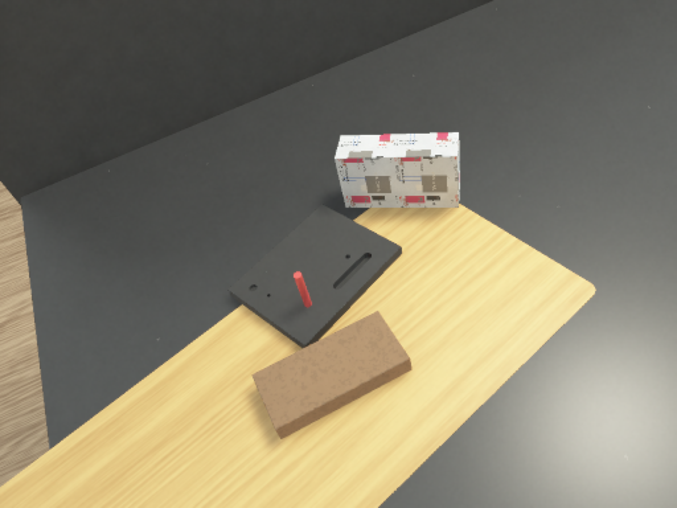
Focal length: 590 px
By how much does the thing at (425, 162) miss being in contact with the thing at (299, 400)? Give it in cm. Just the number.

16

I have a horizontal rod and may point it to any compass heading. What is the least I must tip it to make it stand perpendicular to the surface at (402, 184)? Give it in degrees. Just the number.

0

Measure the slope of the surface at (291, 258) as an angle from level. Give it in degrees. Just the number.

0

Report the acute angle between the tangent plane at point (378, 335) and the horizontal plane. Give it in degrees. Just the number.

0

